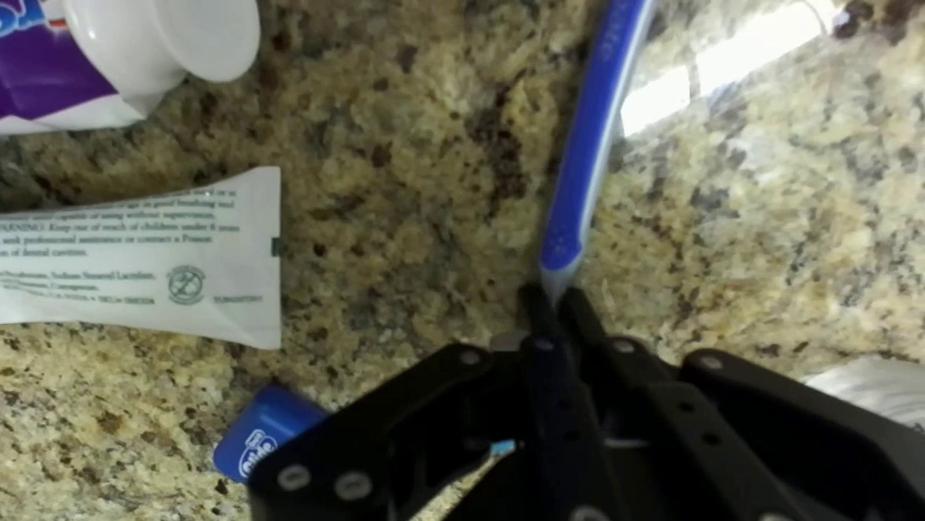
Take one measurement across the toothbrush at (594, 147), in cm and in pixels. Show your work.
True size ≈ 1.2 cm
Edges: (567, 140), (609, 152)
Size in pixels = √((609 − 567)² + (152 − 140)²) = 44 px
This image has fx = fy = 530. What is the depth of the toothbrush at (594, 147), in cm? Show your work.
Depth = focal length × true size ÷ size in pixels = 530 × 1.2 ÷ 44 = 14.5 cm
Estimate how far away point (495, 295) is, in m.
0.174
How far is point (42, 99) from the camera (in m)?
0.140
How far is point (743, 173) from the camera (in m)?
0.150
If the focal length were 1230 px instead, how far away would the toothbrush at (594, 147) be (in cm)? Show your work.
Depth = focal length × true size ÷ size in pixels = 1230 × 1.2 ÷ 44 = 33.5 cm
